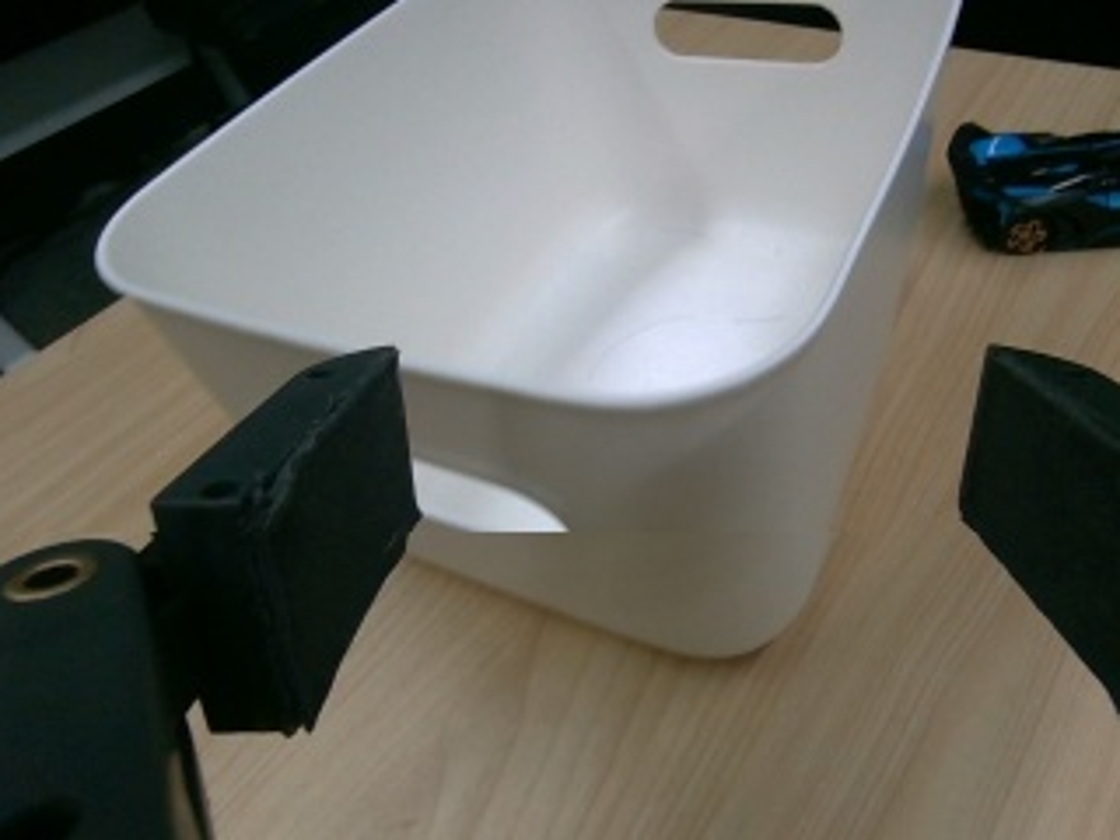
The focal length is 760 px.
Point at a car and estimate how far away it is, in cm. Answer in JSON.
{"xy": [1111, 187], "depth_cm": 35.2}
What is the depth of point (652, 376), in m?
0.332
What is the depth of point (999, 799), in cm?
21.1
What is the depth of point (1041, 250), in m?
0.364
